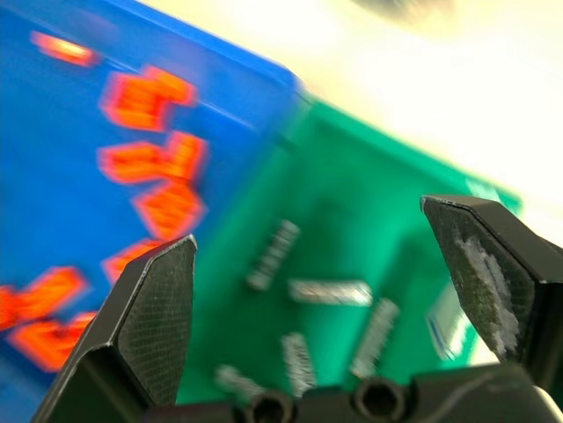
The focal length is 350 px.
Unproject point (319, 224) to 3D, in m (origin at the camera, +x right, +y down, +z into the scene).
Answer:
(0.026, 0.008, 0.215)

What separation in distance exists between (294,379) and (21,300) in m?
0.158

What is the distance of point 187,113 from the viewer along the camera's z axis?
234mm

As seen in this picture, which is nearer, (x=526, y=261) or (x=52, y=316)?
(x=526, y=261)

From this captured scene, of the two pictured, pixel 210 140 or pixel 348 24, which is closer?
pixel 210 140

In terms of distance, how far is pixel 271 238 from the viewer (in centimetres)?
20.8

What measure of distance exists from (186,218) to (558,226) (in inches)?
10.14

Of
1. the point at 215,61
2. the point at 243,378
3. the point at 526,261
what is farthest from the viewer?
the point at 215,61

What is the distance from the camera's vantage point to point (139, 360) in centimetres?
6.5

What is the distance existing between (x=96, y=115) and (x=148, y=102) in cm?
3.7

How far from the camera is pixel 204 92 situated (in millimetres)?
236

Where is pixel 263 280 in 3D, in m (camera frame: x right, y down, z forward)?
(-0.008, 0.040, 0.202)

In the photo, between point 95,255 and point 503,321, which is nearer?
point 503,321

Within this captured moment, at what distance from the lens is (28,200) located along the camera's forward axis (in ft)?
0.699

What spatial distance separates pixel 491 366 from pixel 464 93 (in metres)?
0.286

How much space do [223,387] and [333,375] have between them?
60 mm

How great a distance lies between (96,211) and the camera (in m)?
0.214

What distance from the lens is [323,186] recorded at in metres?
0.218

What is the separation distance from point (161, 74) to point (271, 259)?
0.148 m

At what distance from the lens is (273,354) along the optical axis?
7.54 inches

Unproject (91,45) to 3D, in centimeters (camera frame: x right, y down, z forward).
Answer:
(-13.2, -11.8, 24.5)

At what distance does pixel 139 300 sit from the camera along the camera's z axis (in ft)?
0.226

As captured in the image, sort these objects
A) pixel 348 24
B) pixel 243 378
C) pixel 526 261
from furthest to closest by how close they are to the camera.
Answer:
pixel 348 24
pixel 243 378
pixel 526 261
